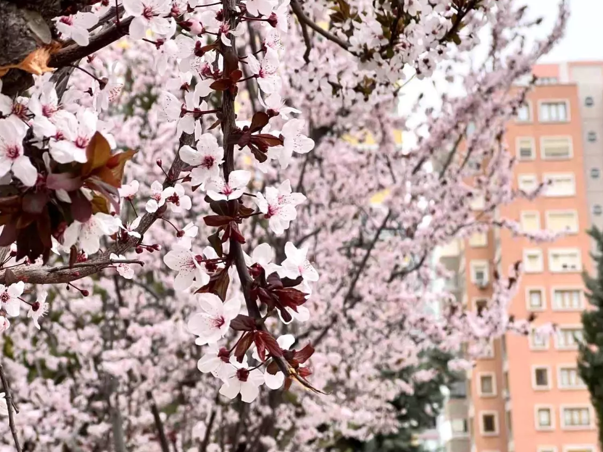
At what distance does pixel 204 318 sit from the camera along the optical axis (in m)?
1.17

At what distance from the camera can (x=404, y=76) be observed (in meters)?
2.74

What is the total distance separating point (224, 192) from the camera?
1.25 meters

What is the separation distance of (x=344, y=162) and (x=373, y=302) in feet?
5.24

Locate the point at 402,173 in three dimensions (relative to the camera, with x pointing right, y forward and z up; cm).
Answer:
(105, 728, 55)

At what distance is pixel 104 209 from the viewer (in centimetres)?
98

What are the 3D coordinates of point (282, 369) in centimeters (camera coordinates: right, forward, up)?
(-3, 119, -24)

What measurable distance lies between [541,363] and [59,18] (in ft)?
100

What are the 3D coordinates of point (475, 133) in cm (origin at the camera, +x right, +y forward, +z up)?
(185, 745, 99)

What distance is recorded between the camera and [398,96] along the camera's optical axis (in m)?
3.50

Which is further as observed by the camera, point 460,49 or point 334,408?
point 334,408

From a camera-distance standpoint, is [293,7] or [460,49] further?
[460,49]

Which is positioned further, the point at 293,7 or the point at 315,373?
the point at 315,373

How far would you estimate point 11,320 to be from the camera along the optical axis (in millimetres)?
7466

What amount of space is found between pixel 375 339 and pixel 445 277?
6.22 feet

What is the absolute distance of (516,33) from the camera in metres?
7.14

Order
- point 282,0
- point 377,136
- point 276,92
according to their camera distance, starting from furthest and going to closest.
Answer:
point 377,136 > point 282,0 > point 276,92

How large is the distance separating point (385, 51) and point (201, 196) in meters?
5.32

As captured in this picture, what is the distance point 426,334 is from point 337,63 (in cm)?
428

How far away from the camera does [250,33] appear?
3.75 metres

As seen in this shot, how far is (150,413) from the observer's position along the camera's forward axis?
25.4 ft

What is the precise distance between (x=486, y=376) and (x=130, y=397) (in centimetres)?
2638

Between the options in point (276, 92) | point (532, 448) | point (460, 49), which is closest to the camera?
point (276, 92)
